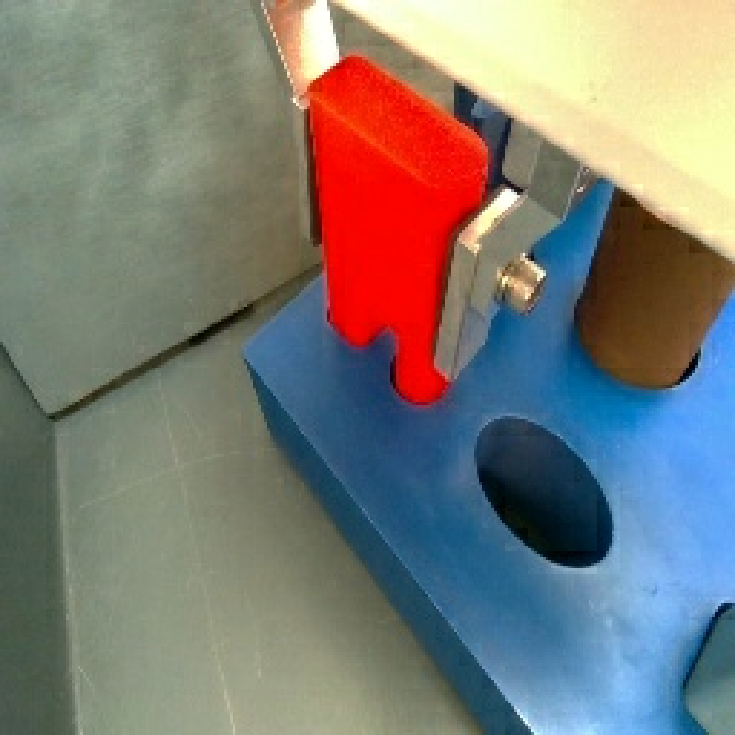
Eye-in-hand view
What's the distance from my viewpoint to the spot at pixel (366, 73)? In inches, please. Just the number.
4.8
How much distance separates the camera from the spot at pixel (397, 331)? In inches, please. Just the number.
5.7
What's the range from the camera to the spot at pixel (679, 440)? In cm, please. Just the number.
14.3
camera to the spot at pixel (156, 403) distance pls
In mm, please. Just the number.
234
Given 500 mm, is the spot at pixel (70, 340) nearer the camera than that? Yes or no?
yes
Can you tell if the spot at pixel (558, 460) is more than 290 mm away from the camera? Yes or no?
no
